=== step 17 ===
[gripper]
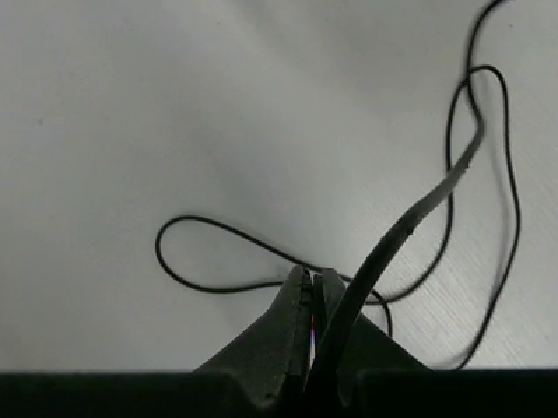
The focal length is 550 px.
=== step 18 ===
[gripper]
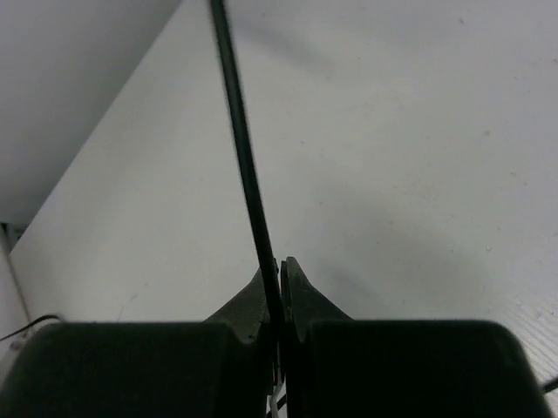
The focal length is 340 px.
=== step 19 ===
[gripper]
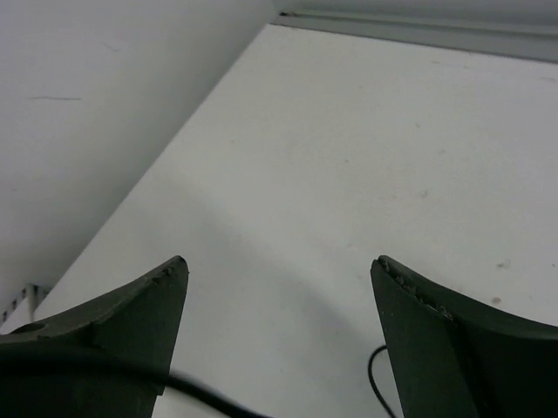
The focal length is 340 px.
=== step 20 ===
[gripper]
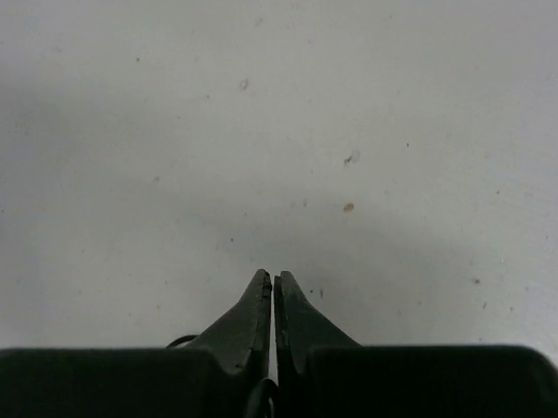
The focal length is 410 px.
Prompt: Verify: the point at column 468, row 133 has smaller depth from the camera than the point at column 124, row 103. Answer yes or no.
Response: Yes

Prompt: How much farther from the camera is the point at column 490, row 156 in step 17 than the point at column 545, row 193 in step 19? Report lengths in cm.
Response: 10.7 cm

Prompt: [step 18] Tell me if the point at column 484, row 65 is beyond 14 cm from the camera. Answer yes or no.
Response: Yes

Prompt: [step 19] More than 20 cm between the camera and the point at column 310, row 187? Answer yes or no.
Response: Yes

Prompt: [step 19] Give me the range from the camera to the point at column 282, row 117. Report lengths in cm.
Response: 47.6 cm

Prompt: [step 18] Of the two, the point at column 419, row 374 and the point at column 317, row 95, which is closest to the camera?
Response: The point at column 419, row 374

